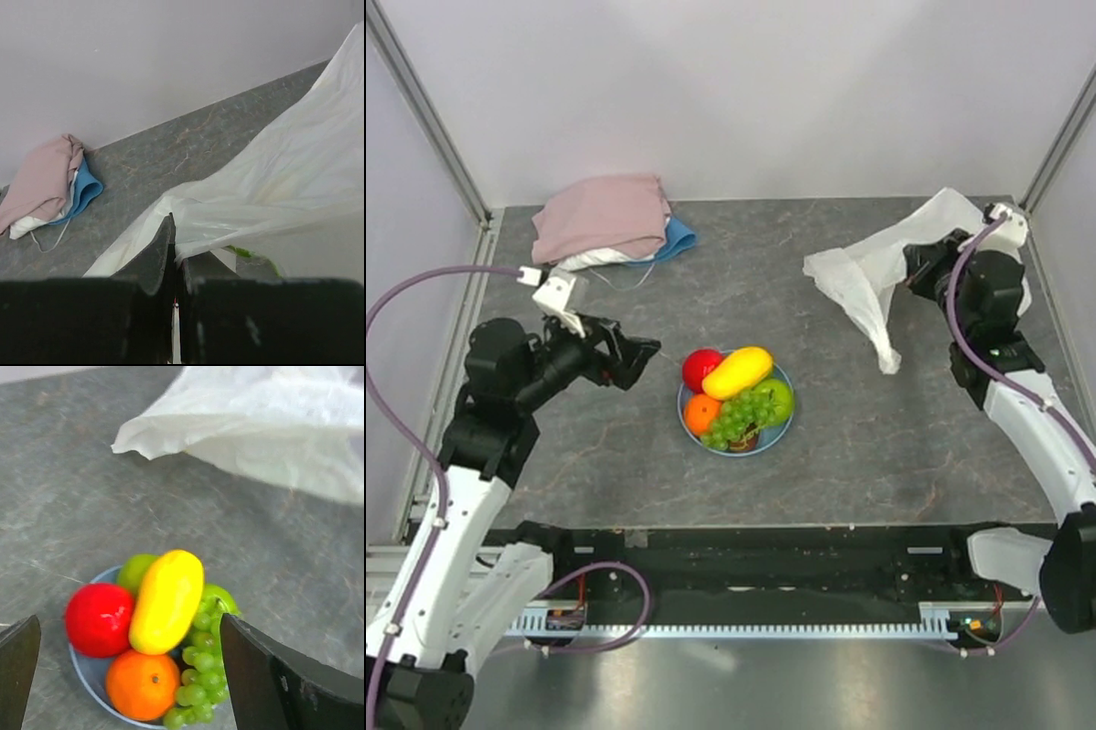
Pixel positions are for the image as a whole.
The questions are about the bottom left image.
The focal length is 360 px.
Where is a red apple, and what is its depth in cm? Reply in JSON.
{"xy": [98, 620], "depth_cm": 35.1}
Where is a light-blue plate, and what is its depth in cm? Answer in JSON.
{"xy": [79, 667], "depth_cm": 38.2}
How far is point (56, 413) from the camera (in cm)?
59.3
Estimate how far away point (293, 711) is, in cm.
8.3
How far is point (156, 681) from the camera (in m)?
0.343
